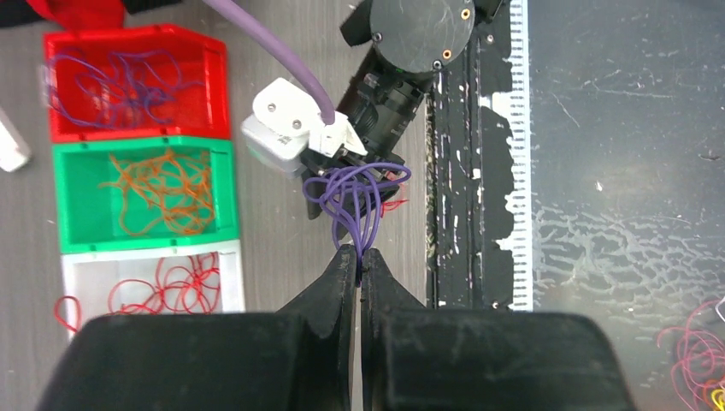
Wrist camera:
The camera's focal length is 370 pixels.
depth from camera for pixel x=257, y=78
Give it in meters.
0.480 m

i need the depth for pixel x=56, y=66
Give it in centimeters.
40.0 cm

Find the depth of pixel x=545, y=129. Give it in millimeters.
489 mm

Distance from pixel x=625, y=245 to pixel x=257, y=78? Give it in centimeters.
53.9 cm

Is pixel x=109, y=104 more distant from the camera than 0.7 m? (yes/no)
No

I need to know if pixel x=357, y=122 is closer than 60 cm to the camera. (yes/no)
Yes

